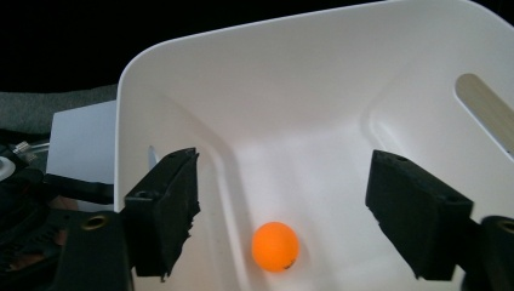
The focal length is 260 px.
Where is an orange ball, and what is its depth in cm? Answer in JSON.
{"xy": [275, 245], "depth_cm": 22.0}
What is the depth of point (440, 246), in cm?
7.0
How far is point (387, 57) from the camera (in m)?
0.243
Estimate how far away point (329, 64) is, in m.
0.234
